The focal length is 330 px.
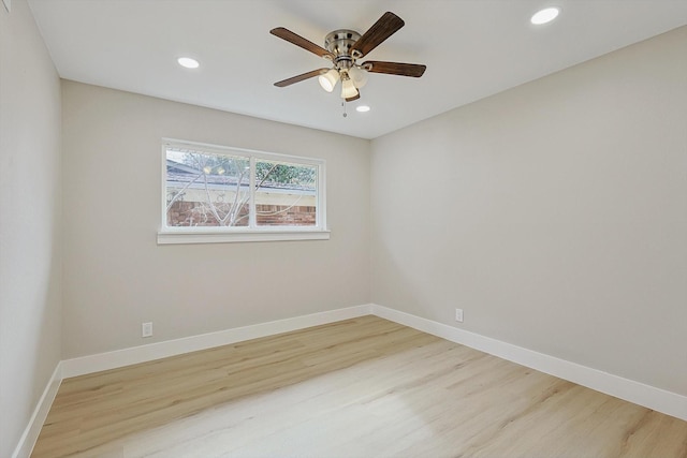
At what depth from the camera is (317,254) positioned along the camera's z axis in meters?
4.09

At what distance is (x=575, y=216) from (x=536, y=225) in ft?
1.01

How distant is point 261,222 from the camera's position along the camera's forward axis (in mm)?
3789

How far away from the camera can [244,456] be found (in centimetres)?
176

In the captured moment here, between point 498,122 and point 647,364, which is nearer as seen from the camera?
point 647,364

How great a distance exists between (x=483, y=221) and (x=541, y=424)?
1.74 metres

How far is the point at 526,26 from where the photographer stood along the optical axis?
2006mm

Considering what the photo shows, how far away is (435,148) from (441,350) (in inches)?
84.6

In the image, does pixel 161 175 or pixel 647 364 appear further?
pixel 161 175

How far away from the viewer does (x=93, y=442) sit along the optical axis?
189 cm

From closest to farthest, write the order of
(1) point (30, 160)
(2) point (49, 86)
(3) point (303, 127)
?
(1) point (30, 160) → (2) point (49, 86) → (3) point (303, 127)

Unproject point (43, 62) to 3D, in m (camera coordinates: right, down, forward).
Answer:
(-1.96, -1.09, 2.13)

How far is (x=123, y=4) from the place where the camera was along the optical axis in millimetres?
1809

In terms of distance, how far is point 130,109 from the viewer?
294 centimetres

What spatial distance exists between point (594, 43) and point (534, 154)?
0.86 m

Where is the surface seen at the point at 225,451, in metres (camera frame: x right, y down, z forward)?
(-0.65, 1.23, 1.80)

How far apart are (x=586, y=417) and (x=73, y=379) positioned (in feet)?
12.5

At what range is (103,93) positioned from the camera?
9.25 ft

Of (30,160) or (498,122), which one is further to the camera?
(498,122)

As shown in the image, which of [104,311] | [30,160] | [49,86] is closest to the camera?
[30,160]

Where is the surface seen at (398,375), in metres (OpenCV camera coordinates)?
(0.46, 1.22, 2.70)

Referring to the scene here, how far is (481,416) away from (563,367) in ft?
3.28

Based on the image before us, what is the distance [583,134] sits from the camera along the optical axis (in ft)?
8.14
